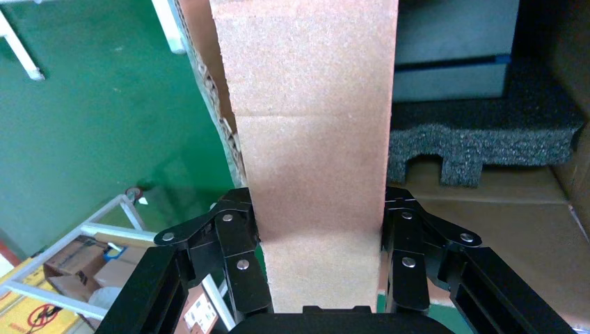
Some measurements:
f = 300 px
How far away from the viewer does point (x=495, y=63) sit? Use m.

0.284 m

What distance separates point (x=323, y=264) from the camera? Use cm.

14.4 cm

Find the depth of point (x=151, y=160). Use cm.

132.7 cm

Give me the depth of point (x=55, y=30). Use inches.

42.3 in

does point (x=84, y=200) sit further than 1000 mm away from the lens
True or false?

True

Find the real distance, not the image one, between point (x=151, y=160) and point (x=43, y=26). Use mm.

598 mm

